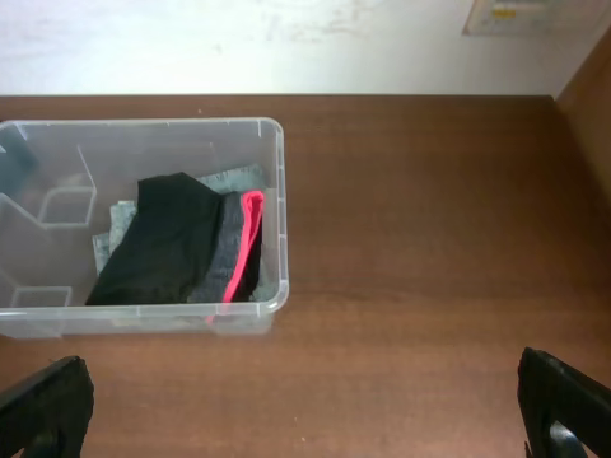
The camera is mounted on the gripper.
- more distant: the spot at x=214, y=140 or the spot at x=189, y=98: The spot at x=189, y=98
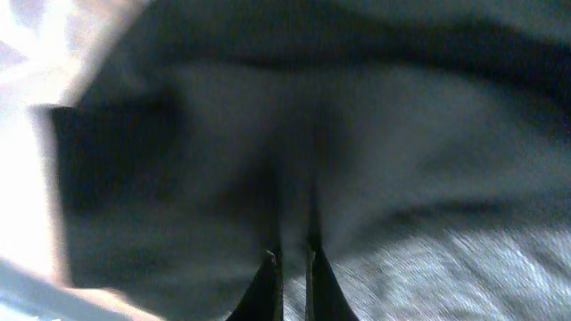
- more distant: the spot at x=248, y=275 or the spot at x=244, y=308: The spot at x=248, y=275
